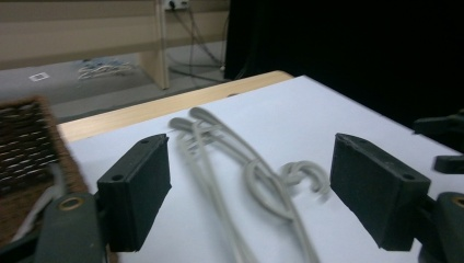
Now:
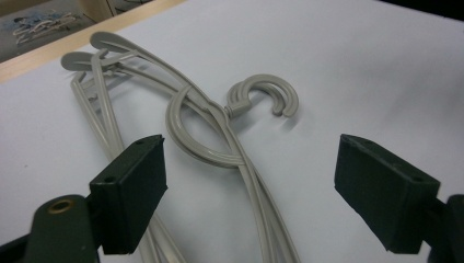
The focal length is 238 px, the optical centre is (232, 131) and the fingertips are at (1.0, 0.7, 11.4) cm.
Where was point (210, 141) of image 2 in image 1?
[270, 198]
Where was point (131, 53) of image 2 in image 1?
[217, 126]
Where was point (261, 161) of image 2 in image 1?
[304, 220]
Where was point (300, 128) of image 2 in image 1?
[330, 204]
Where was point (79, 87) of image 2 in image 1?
[183, 143]
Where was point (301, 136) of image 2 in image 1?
[331, 209]
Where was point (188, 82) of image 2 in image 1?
[257, 156]
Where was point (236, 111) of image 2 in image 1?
[291, 182]
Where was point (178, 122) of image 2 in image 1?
[252, 181]
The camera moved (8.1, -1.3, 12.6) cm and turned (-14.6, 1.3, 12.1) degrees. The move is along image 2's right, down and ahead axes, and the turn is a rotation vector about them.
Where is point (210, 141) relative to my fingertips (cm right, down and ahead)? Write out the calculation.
Same point in image 1: (270, 198)
Lens distortion: small
Corrected for the turn = (270, 198) rotated by (14.6, -1.3, -12.1) degrees = (270, 128)
Parallax in x = 270 - 210 = 60 px
Pixels from centre = 270 - 232 = 38 px
Depth = (focal length · move right - pixels from centre · move ahead) / parallax = (238 · 8.1 - 38 · 12.6) / 60 = (1927.8 - 478.8) / 60 = 1449 / 60 = 24.1 cm
Right of the camera = (x - centre x) · depth / focal length = (210 - 232) · 24.1 / 238 = -2.2 cm
Down from the camera = (y - centre y) · depth / focal length = (141 - 131) · 24.1 / 238 = 1.0 cm
Offset = (right, down, depth) - fingertips = (-2.2, 1.0, 24.1) - (1.0, 0.7, 11.4) = (-3.2, 0.3, 12.7) cm
Between the fingers? no
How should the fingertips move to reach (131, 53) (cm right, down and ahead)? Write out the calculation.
Same point in image 1: (217, 126)
Lens distortion: small
Corrected for the turn = (217, 126) rotated by (14.6, -1.3, -12.1) degrees = (204, 68)
Parallax in x = 204 - 131 = 73 px
Pixels from centre = 204 - 232 = -28 px
Depth = (focal length · move right - pixels from centre · move ahead) / parallax = (238 · 8.1 - (-28) · 12.6) / 73 = (1927.8 - (-352.8)) / 73 = 2280.6 / 73 = 31.2 cm
Right of the camera ≈ -13.2 cm
Down from the camera ≈ -10.4 cm
Offset = (right, down, depth) - fingertips = (-13.2, -10.4, 31.2) - (1.0, 0.7, 11.4) = (-14.2, -11.1, 19.8) cm
Between the fingers? no
